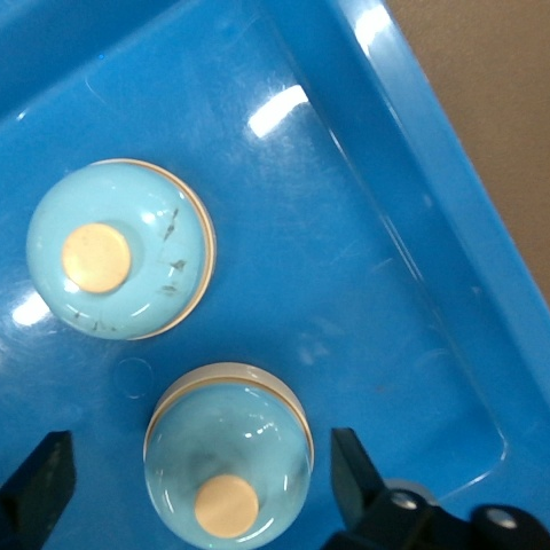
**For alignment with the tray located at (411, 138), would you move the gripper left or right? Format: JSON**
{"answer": "right"}

